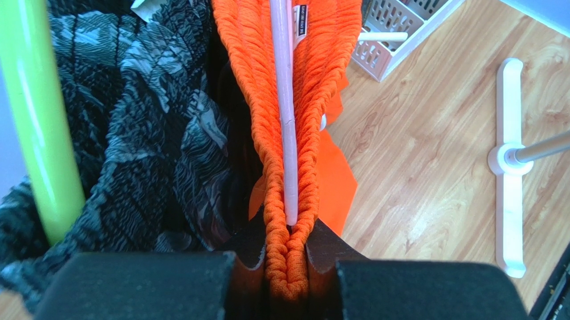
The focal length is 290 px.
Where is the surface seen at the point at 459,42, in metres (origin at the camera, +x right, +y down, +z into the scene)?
(0.327, -0.231, 0.550)

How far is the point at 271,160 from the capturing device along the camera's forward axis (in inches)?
4.23

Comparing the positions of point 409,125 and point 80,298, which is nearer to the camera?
point 80,298

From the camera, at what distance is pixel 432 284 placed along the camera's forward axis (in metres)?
0.031

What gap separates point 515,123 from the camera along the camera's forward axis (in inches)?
19.40

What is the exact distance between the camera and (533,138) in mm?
505

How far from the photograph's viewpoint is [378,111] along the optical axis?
0.528 metres

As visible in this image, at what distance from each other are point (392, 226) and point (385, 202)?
0.040 meters

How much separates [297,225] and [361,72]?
19.89 inches

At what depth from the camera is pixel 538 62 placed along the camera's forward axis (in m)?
0.535

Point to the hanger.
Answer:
(286,133)

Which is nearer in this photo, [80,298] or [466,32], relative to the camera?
[80,298]

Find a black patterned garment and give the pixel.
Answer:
(154, 133)

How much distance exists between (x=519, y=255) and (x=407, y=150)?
0.770 feet

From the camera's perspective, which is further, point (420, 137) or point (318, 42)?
point (420, 137)

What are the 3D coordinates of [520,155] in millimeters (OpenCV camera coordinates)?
(363, -11, 448)

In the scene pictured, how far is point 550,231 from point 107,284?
63.8 centimetres

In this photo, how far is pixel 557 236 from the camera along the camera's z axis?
0.469m

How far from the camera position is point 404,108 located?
527mm
